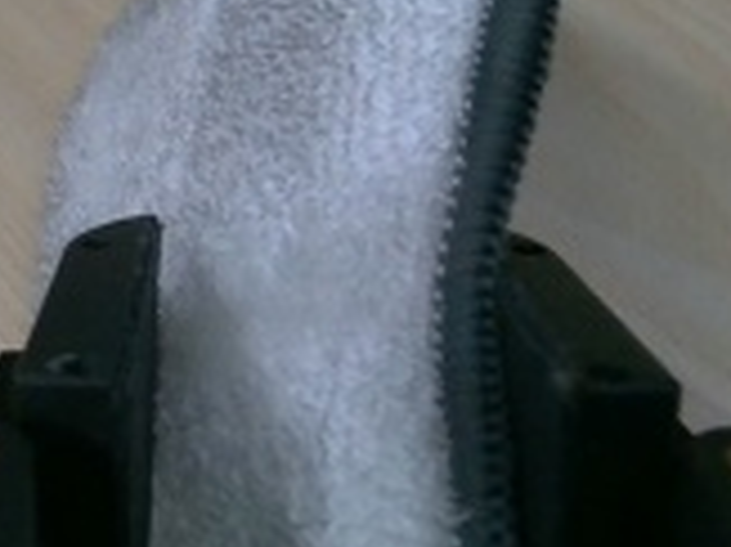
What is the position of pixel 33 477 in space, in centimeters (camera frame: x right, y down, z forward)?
(-2.2, 1.4, 6.4)

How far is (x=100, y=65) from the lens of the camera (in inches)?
6.72

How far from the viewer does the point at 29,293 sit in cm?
16.1

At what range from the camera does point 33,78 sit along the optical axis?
18.0cm

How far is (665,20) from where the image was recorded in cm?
18.0

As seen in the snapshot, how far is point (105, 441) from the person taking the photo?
7.0 cm

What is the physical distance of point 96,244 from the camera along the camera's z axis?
0.092 m

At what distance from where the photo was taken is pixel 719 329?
15.7 centimetres

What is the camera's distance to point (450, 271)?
0.273 ft

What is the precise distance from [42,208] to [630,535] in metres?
0.123

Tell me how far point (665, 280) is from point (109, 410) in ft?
0.365

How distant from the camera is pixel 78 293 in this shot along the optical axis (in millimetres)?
82

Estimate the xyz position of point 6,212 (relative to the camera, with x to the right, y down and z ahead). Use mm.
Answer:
(-65, -11, 168)

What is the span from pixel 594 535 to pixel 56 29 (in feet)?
0.492

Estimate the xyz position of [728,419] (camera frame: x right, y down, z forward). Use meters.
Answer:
(0.051, 0.021, 0.151)
